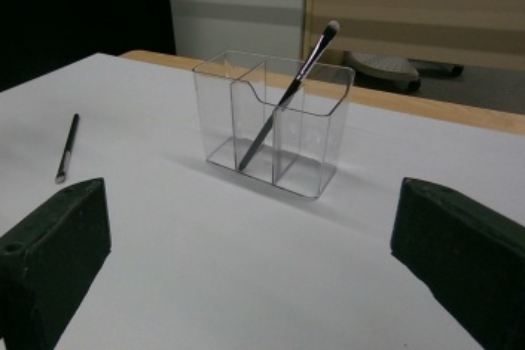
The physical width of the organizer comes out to 5.1in.
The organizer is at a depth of 11.2in.
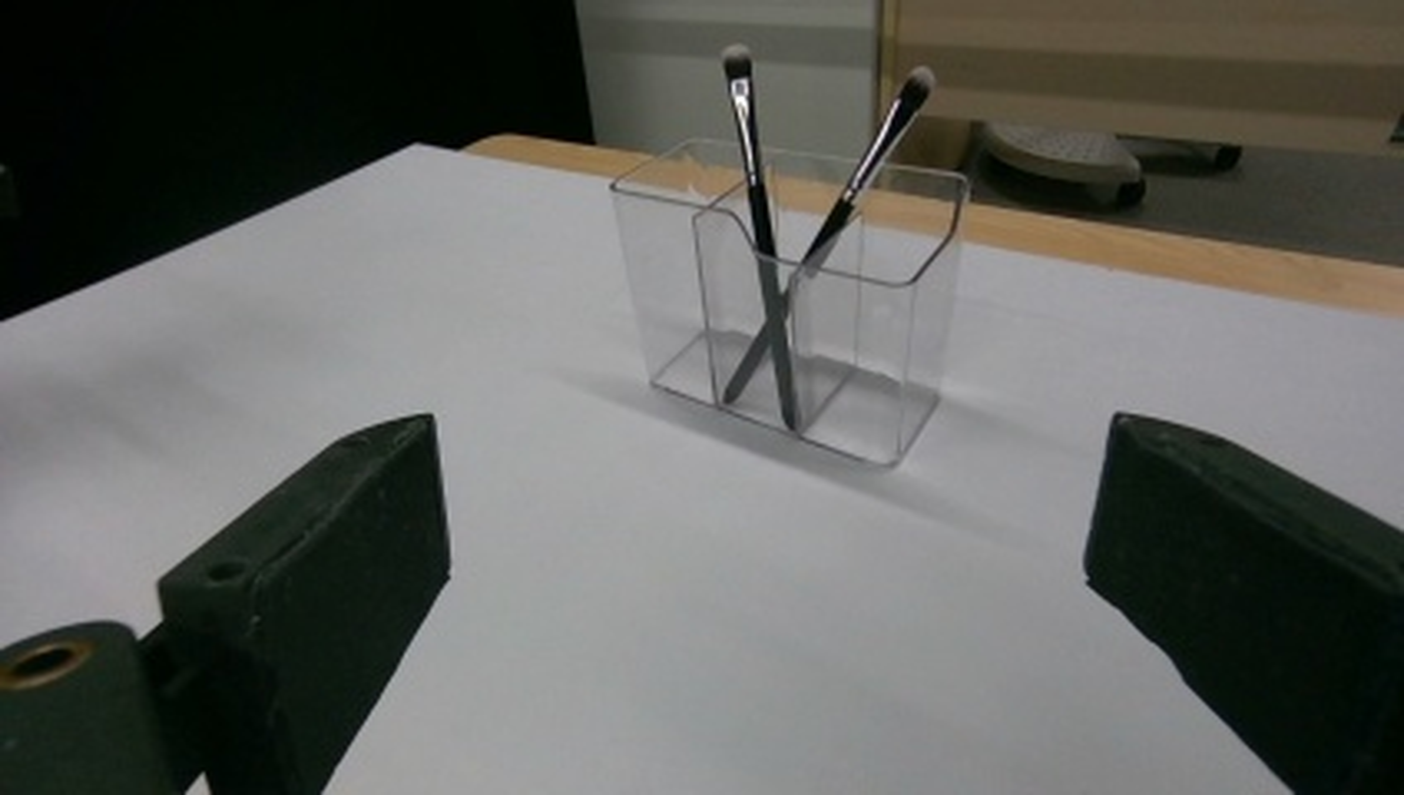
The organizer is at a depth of 9.6in.
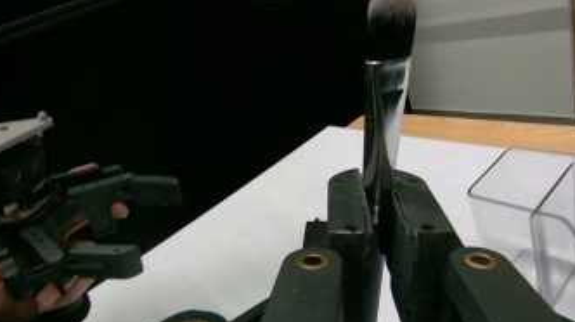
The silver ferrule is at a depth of 3.2in.
